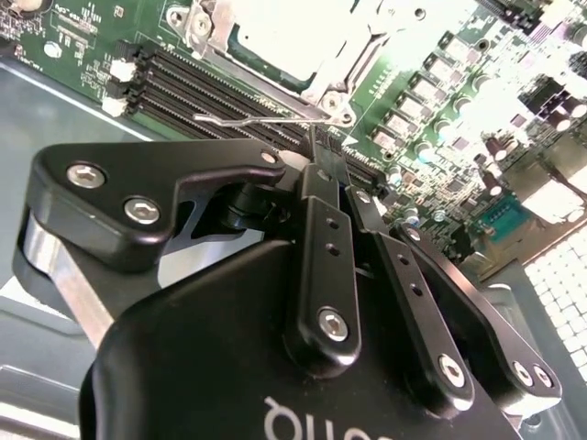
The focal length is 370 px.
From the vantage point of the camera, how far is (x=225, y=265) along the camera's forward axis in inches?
3.16

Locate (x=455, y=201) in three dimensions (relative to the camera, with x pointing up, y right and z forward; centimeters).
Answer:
(1.0, 9.8, 21.6)

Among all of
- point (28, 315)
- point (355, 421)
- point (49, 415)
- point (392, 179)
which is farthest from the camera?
point (392, 179)

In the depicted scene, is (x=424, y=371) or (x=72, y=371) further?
(x=72, y=371)

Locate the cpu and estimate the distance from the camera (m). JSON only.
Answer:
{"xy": [283, 38], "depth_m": 0.162}

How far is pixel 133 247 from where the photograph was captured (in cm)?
6.9

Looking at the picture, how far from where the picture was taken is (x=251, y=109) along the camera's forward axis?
0.192 metres

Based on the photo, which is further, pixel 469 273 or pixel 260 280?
pixel 469 273

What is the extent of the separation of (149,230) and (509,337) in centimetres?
9.9

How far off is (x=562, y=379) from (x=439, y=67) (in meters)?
0.145

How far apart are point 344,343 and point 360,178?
15.4 centimetres

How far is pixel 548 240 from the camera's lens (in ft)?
0.609

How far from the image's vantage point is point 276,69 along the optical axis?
0.577 ft

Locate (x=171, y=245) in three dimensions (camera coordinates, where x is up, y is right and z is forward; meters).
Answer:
(-0.007, -0.032, 0.096)

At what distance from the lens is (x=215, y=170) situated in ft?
0.323

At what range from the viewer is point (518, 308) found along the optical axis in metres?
0.184

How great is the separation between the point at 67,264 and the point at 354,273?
6.1cm

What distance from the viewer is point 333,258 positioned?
0.087 meters
